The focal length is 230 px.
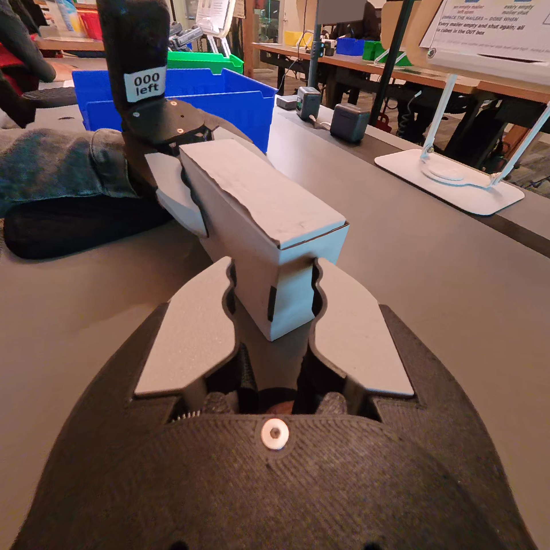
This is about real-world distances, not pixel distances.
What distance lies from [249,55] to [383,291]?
5019 mm

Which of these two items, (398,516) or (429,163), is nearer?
(398,516)

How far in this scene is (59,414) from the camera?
0.15 metres

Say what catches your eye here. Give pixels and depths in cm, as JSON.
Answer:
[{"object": "grey table", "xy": [416, 297], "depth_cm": 23.9}]

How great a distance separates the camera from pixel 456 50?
334 millimetres

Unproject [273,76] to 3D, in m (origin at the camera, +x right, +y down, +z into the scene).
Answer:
(-0.025, -3.825, 4.443)

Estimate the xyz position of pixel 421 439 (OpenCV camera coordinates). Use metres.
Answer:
(0.033, 0.038, 0.053)

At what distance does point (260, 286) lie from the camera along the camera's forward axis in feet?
0.53

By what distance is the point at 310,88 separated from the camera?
613 millimetres

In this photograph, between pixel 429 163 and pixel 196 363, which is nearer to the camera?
pixel 196 363

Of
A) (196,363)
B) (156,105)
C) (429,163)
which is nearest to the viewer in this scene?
(196,363)

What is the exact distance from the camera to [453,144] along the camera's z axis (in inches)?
63.96

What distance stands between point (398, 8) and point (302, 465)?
2309 millimetres

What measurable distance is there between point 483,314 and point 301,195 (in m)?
0.23

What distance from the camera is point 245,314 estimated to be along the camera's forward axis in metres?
0.21

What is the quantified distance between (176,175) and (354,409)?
21.4 centimetres

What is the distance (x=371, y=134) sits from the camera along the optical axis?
0.59 metres

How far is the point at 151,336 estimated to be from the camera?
0.08 metres
